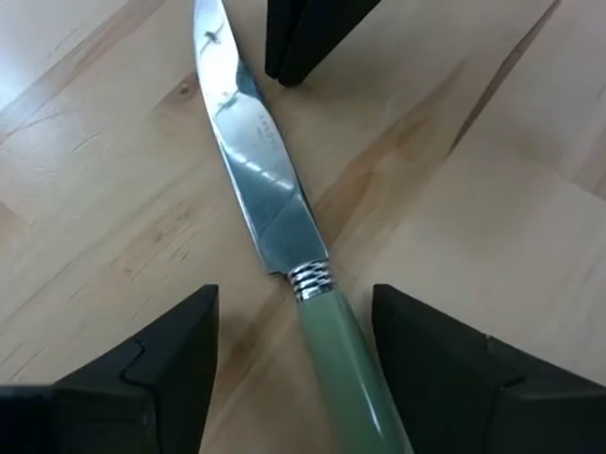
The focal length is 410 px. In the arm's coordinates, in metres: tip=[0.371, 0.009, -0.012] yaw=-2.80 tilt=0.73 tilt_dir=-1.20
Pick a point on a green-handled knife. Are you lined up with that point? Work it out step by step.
Green-handled knife: pixel (283, 227)
Spot straight below the gripper: (297, 302)
Error right in the picture ≈ -0.003 m
Error up in the picture ≈ 0.021 m
Picture right, in the arm's axes = (cos(yaw), sin(yaw)) = (cos(-2.80), sin(-2.80)) = (-0.942, -0.335)
Picture up, in the arm's axes = (-sin(yaw), cos(yaw)) = (0.335, -0.942)
Move = error right × picture right + error up × picture up = -0.003 × (-0.942, -0.335) + 0.021 × (0.335, -0.942) = (0.010, -0.019) m
Target = tip + move = (0.371, 0.009) + (0.010, -0.019) = (0.381, -0.010) m
Length of the move = √(0.010² + (-0.019)²) = 0.021 m
Lined up (within 0.02 m)? 0.021 ≥ 0.02, so no
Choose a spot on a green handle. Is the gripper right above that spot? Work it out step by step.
Green handle: pixel (364, 415)
Spot straight below the gripper: (297, 302)
Error right in the picture ≈ 0.015 m
Error up in the picture ≈ -0.027 m
Picture right, in the arm's axes = (cos(yaw), sin(yaw)) = (cos(-2.80), sin(-2.80)) = (-0.942, -0.335)
Picture up, in the arm's axes = (-sin(yaw), cos(yaw)) = (0.335, -0.942)
Move = error right × picture right + error up × picture up = 0.015 × (-0.942, -0.335) + (-0.027) × (0.335, -0.942) = (-0.023, 0.020) m
Target = tip + move = (0.371, 0.009) + (-0.023, 0.020) = (0.348, 0.029) m
Length of the move = √((-0.023)² + 0.020²) = 0.030 m
Lined up (within 0.02 m)? 0.030 ≥ 0.02, so no
